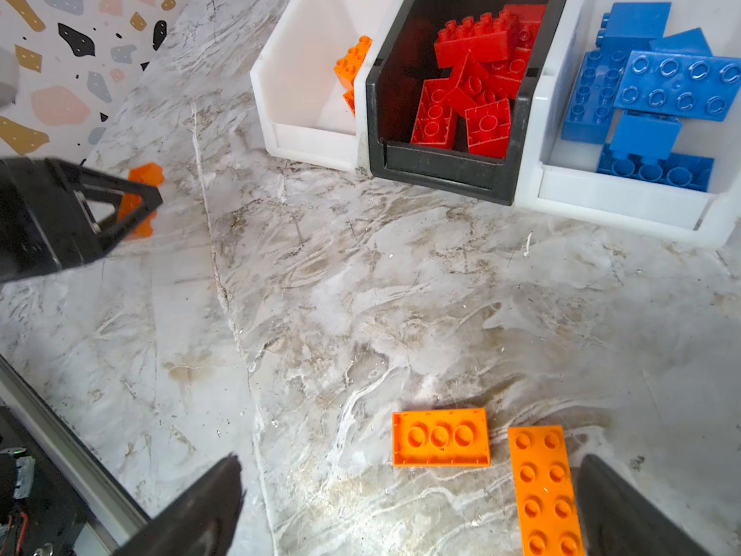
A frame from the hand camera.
Prompt: If the orange lego @ 439,438 were moved to exactly where the orange brick @ 347,66 is, would it look bigger in the photo? Format: JSON
Response: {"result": "no"}

Prompt: If this scene were split into depth-ordered layers for compositing, would the layer for the orange brick @ 347,66 sit below the layer for the orange lego @ 439,438? Format: JSON
Response: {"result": "yes"}

Prompt: Looking from the bottom of the picture upward, is the orange brick @ 347,66 seen earlier than the orange lego @ 439,438? Format: JSON
Response: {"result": "no"}

